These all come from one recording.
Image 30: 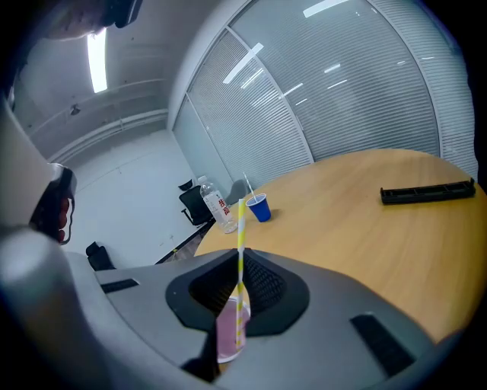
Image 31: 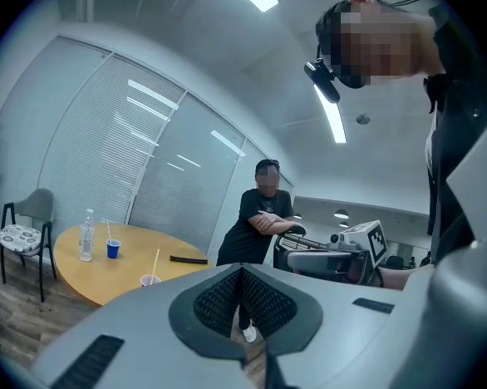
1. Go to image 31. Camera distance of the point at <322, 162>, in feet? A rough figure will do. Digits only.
10
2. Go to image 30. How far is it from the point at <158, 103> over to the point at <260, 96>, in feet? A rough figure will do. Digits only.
9
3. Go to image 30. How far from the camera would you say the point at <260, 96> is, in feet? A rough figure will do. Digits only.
3
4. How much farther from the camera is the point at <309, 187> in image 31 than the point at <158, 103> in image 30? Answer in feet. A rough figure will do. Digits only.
4
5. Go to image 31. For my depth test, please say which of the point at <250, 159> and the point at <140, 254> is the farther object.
point at <250, 159>
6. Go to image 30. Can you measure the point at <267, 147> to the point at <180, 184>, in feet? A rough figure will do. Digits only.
7
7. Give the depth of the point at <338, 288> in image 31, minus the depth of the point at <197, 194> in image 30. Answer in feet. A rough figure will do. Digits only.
-8
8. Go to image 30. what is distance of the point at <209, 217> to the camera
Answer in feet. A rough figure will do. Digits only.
7
